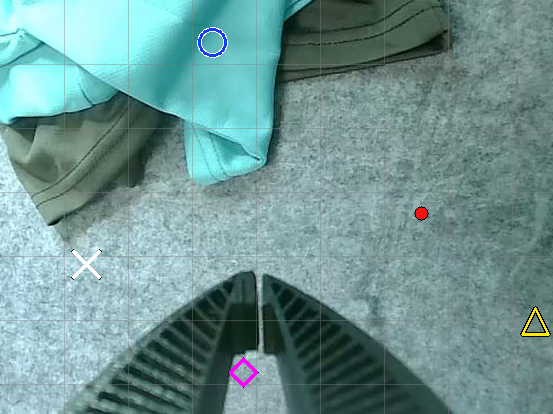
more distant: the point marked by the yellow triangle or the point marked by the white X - The point marked by the white X
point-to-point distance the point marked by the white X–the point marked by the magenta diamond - 4.1 inches
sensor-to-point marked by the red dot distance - 9.1 inches
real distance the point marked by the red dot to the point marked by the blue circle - 4.8 inches
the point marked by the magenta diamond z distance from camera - 10.0 inches
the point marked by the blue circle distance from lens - 9.1 inches
